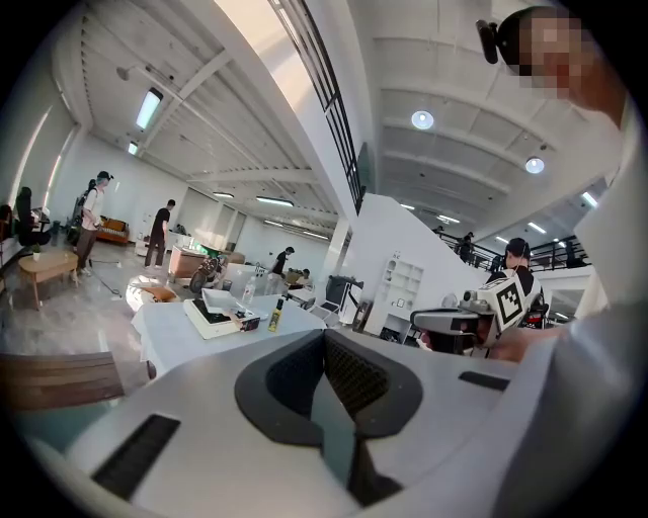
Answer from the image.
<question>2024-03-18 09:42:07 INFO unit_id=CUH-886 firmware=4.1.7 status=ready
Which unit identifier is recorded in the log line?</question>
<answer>CUH-886</answer>
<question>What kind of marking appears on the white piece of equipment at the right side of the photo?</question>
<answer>A black and white square marker</answer>
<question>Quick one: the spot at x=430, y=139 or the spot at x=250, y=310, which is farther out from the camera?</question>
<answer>The spot at x=430, y=139.</answer>
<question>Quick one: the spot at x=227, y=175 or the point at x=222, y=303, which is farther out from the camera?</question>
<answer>The spot at x=227, y=175.</answer>
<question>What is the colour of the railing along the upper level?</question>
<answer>Black</answer>
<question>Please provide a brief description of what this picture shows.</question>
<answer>A wide-angle view shows a bright, spacious indoor area with a high ceiling, several people, a cloth-covered table holding various items, and a grey and black device in the foreground.</answer>
